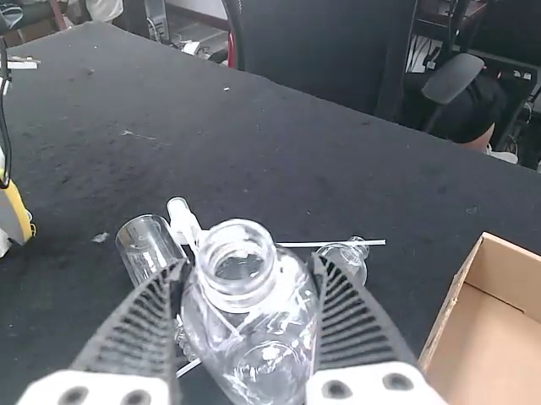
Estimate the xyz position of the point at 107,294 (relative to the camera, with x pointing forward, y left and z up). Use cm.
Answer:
(27.6, 11.4, -6.9)

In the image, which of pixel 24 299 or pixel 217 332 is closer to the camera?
pixel 217 332

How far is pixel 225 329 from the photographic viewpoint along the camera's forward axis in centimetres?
11.4

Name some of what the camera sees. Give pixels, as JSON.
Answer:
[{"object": "clear bottle", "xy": [253, 333]}]

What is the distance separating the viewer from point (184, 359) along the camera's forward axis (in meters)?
0.242

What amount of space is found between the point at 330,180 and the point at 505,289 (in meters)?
0.164

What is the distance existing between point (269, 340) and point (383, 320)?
3.6 cm

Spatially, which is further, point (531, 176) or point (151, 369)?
point (531, 176)

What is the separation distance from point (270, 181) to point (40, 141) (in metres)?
0.246

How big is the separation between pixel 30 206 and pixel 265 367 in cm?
30.3

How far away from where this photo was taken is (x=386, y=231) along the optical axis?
0.320m

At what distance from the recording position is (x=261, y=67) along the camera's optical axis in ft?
2.650

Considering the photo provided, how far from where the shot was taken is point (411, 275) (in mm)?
291

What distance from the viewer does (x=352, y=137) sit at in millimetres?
411

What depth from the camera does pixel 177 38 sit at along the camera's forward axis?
2.041m

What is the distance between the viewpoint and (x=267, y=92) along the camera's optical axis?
1.555 ft

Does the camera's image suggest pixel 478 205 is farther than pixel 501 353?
Yes

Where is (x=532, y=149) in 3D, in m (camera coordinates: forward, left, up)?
(1.360, -0.943, 0.171)
